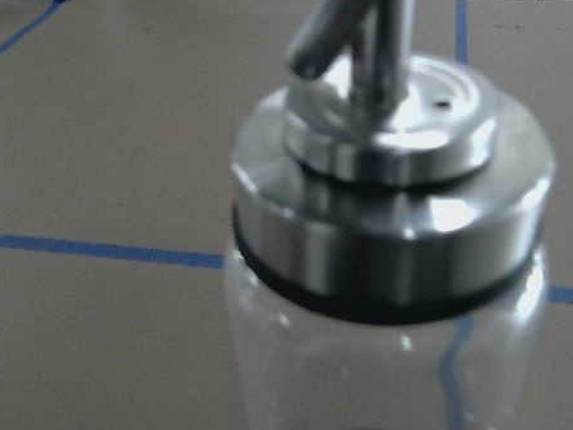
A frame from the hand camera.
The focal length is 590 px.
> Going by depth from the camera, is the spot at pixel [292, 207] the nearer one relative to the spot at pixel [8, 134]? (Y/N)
Y
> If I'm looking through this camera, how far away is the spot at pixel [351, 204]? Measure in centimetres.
13
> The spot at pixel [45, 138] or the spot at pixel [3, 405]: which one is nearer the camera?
spot at pixel [3, 405]
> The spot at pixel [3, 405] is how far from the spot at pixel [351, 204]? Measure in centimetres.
20
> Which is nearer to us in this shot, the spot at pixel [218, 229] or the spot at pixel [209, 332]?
spot at pixel [209, 332]
